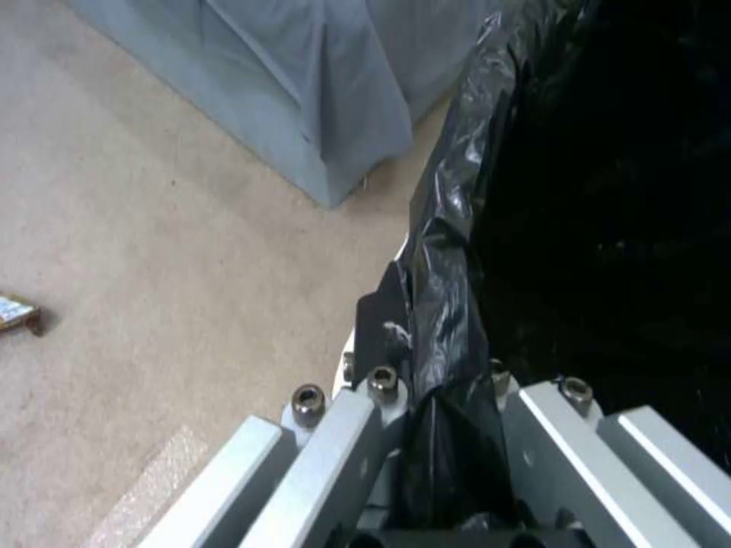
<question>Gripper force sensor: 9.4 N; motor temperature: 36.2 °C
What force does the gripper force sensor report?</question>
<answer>The gripper force sensor reports a force of 9.4 N.</answer>
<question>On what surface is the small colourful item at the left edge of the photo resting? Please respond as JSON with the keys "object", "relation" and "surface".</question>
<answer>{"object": "small colourful item", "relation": "on", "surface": "floor"}</answer>
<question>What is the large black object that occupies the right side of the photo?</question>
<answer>The large black object on the right side appears to be a glossy plastic bag liner.</answer>
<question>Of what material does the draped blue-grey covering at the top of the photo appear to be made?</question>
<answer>The draped blue-grey covering appears to be made of fabric.</answer>
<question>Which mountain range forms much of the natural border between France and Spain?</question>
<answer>The Pyrenees</answer>
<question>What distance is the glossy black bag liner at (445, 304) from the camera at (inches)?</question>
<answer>4.0</answer>
